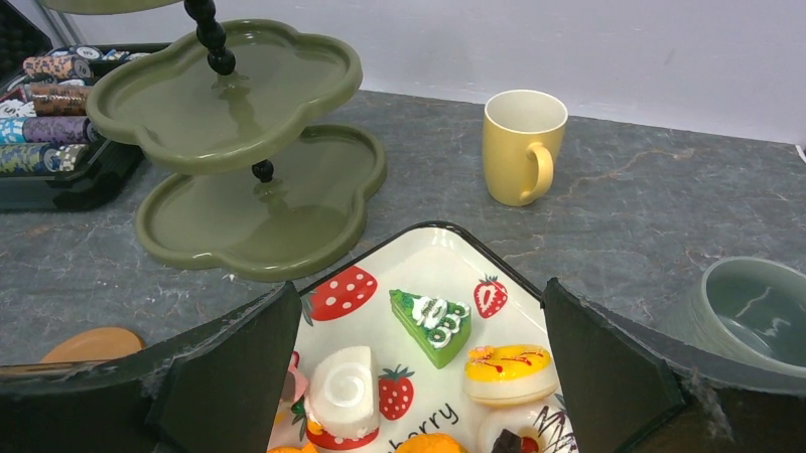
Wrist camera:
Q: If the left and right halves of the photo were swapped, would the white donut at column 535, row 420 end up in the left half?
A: yes
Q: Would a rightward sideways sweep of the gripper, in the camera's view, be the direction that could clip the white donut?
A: yes
